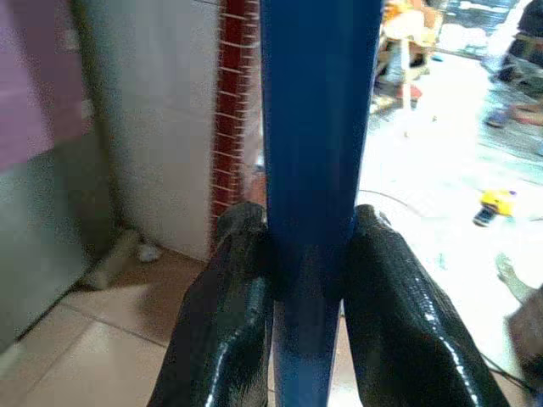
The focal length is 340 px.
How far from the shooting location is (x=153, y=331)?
0.838 metres

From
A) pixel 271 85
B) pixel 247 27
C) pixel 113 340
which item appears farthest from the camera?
pixel 113 340

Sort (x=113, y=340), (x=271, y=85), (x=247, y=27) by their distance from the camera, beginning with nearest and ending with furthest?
(x=271, y=85) < (x=247, y=27) < (x=113, y=340)

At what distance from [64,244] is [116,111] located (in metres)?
0.342

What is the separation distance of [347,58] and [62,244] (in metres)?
0.897

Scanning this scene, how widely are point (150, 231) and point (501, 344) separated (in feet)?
3.382

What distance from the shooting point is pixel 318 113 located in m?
0.062

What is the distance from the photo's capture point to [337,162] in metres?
0.066

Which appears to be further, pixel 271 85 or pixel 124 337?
pixel 124 337

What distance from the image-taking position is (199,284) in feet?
0.219

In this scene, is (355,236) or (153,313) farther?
(153,313)

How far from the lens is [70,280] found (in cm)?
83.9

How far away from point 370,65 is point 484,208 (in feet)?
5.069

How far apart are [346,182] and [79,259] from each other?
3.048ft

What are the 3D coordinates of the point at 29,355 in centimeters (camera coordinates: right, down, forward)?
(-55.7, 35.4, 78.4)

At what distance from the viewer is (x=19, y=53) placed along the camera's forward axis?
0.542 meters

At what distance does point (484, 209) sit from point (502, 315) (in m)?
0.507

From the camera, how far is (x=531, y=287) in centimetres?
107.2

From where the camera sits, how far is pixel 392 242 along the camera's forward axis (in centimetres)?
7.3

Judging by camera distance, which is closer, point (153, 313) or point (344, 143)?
point (344, 143)

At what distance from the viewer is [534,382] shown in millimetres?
843

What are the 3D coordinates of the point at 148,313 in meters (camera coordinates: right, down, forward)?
(-0.312, 0.285, 0.872)

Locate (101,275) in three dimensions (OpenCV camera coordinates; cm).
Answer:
(-44.4, 19.4, 89.1)
